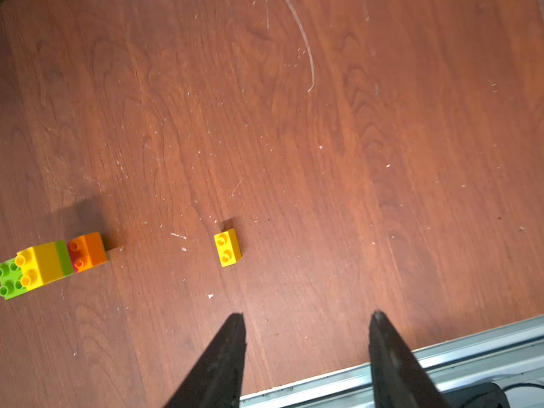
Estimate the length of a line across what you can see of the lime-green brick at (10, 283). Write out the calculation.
Real size: about 3.1 cm
Edges: (4, 262), (14, 296)
Apparent size = sqrt((14 - 4)^2 + (296 - 262)^2) = 35 px
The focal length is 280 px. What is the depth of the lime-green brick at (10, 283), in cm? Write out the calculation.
Depth = focal length * real size / apparent size = 280 * 3.1 / 35 = 24.8 cm
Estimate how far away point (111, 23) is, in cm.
31.6
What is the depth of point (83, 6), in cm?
32.1
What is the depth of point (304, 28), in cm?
30.0
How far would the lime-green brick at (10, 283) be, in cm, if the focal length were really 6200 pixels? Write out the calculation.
Depth = focal length * real size / apparent size = 6200 * 3.1 / 35 = 549.1 cm
